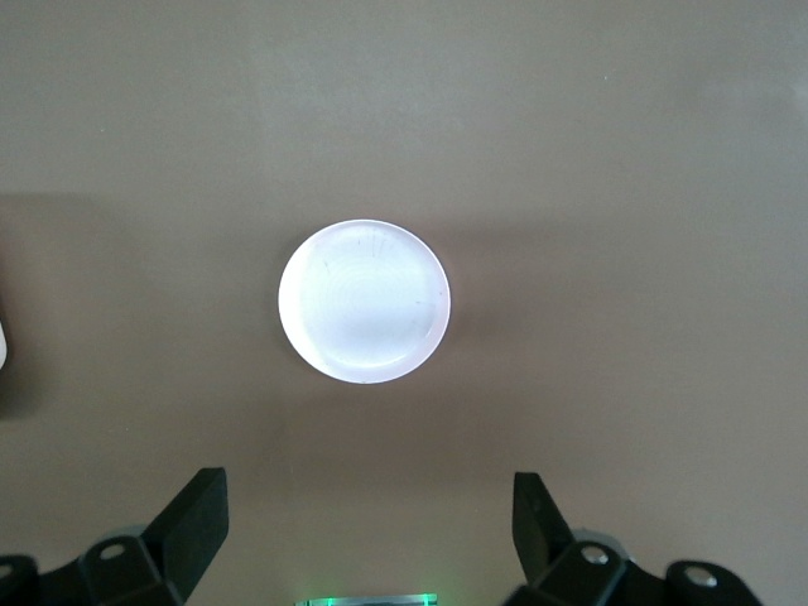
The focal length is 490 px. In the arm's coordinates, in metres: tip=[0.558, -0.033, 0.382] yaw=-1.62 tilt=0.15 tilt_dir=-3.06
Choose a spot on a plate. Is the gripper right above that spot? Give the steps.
Plate: pixel (362, 293)
Where the gripper would land: (386, 267)
Error right in the image ≈ -0.027 m
Error up in the image ≈ -0.029 m
Image right, in the arm's axes = (cos(yaw), sin(yaw)) = (cos(-1.62), sin(-1.62)) = (-0.049, -0.999)
Image up, in the arm's axes = (-sin(yaw), cos(yaw)) = (0.999, -0.049)
Move = error right × image right + error up × image up = -0.027 × (-0.049, -0.999) + (-0.029) × (0.999, -0.049) = (-0.028, 0.028) m
Target = tip + move = (0.558, -0.033) + (-0.028, 0.028) = (0.530, -0.005) m
Distance to move = √((-0.028)² + 0.028²) = 0.040 m
Lined up (within 0.02 m)? 0.040 ≥ 0.02, so no
